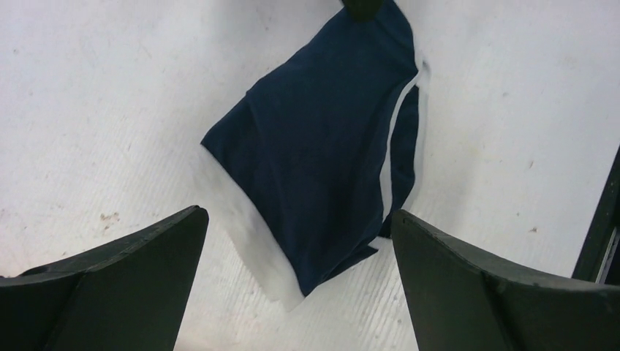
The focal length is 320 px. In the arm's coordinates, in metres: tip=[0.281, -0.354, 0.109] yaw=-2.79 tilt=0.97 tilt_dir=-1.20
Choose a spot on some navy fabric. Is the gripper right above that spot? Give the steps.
Navy fabric: at (295, 142)
Going straight down, the gripper lands at: (306, 211)
Gap right in the picture ≈ -0.009 m
Gap up in the picture ≈ 0.052 m
Picture right, in the arm's axes = (cos(yaw), sin(yaw)) = (cos(-2.79), sin(-2.79)) = (-0.939, -0.344)
Picture up, in the arm's axes = (-sin(yaw), cos(yaw)) = (0.344, -0.939)
Move = gap right × picture right + gap up × picture up = -0.009 × (-0.939, -0.344) + 0.052 × (0.344, -0.939) = (0.026, -0.046) m
New position = tip + move = (0.281, -0.354) + (0.026, -0.046) = (0.307, -0.400) m
Distance to move = √(0.026² + (-0.046)²) = 0.053 m
Lined up (within 0.02 m)? 0.053 ≥ 0.02, so no
